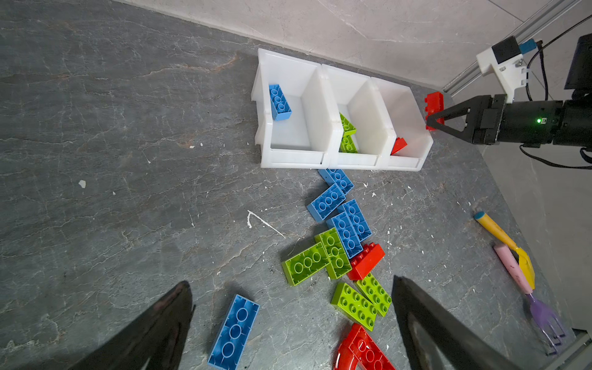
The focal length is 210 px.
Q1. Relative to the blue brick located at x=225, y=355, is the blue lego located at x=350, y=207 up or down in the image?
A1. up

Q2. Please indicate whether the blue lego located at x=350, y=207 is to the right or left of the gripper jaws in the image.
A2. right

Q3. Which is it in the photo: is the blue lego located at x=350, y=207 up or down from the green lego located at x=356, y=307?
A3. up

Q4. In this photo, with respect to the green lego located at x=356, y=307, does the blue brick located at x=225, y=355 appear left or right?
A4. left

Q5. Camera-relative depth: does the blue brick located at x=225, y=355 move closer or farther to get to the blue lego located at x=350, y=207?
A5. farther

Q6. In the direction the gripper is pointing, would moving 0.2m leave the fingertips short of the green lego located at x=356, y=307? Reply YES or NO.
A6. NO

